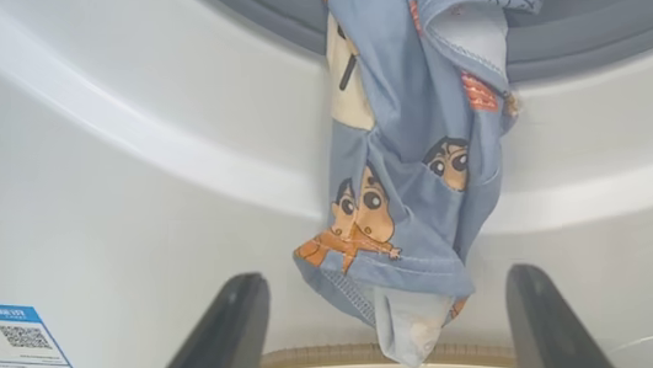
**Question:** How far away from the viewer does the blue label near [3, 342] sit in inches? A rough figure will do.
**Answer:** ~16 in.

**Question:** What's the distance to the surface at [84, 57] from the camera position in inches? A rough figure will do.
**Answer:** ~11 in.

**Question:** Who is nearer to the camera, the surface at [267, 145] or the clothes near [416, 67]?
**Answer:** The clothes near [416, 67].

**Question:** Compute the depth of the surface at [562, 75] in camera coordinates. Use inches. A rough figure will do.
**Answer:** ~10 in.

**Question:** Given the surface at [35, 313] and the surface at [648, 54], return the one farther from the camera.
**Answer:** The surface at [35, 313].

